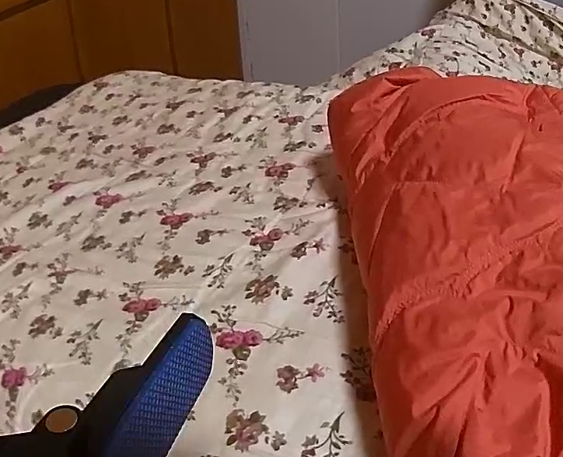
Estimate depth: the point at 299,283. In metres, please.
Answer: 0.360 metres
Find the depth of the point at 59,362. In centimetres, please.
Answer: 31.9 centimetres
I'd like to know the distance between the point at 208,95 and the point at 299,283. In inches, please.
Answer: 16.6 inches
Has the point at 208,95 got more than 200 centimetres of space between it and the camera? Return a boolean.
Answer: false
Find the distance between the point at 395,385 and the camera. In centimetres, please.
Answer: 21.2 centimetres
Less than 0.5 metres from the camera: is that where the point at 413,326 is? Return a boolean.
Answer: true
